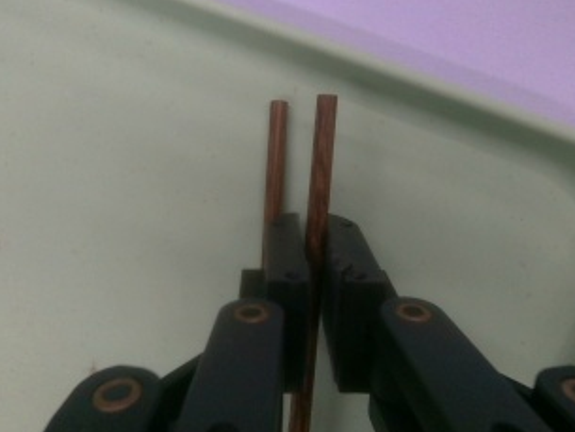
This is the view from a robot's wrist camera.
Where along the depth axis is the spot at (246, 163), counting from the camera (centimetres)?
It's roughly 12.1 centimetres from the lens.
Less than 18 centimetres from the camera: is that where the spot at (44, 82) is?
yes
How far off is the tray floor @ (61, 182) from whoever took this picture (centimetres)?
Around 12.7 centimetres.
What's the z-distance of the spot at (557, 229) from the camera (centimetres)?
That's 11.4 centimetres.
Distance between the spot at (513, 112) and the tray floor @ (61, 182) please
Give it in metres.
I get 0.133 metres.
